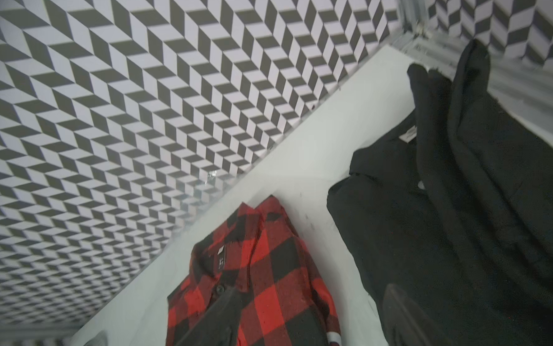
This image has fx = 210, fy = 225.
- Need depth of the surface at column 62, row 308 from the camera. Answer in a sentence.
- The distance from the camera to the surface at column 62, row 308 comes out to 0.64 m.
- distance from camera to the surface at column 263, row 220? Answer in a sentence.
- The camera sees the surface at column 263, row 220 at a depth of 0.32 m.
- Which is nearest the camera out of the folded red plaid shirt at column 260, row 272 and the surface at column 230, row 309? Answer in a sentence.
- For the folded red plaid shirt at column 260, row 272 versus the surface at column 230, row 309, closer to the camera is the surface at column 230, row 309.
